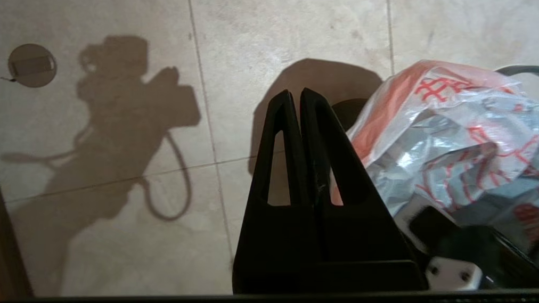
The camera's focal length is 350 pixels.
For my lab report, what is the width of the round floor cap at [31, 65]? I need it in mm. I'd put it at 62 mm.
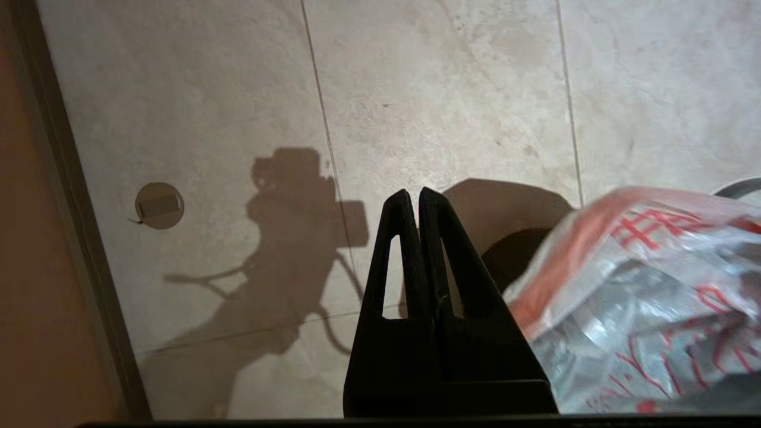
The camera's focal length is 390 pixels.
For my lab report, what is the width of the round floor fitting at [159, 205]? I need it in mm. I'd put it at 61 mm.
